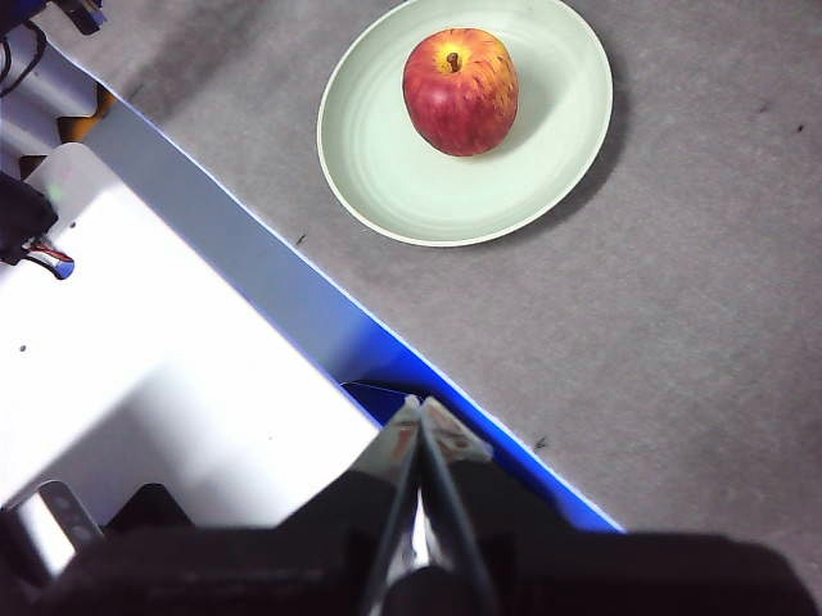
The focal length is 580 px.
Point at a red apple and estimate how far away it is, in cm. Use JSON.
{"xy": [460, 84], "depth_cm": 33.8}
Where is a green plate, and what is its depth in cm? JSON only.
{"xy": [420, 195], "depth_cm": 40.3}
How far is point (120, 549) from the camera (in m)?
0.055
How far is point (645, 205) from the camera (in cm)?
36.6
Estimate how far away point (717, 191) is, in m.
0.357
